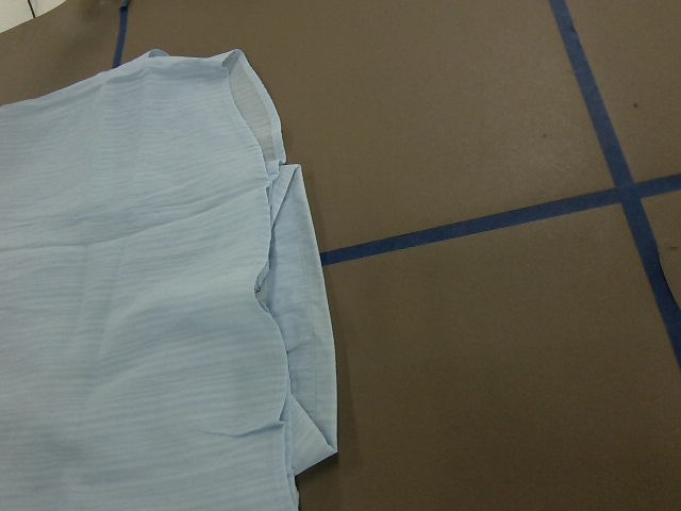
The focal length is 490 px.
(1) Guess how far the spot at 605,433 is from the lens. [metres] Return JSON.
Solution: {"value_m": 0.240}
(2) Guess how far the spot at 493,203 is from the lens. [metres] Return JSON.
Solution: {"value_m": 0.306}
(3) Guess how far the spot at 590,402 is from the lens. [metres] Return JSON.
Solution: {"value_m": 0.247}
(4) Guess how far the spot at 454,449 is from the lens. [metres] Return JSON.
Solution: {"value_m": 0.259}
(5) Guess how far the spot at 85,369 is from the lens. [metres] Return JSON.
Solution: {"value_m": 0.353}
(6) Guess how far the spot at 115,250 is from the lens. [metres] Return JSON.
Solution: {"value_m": 0.391}
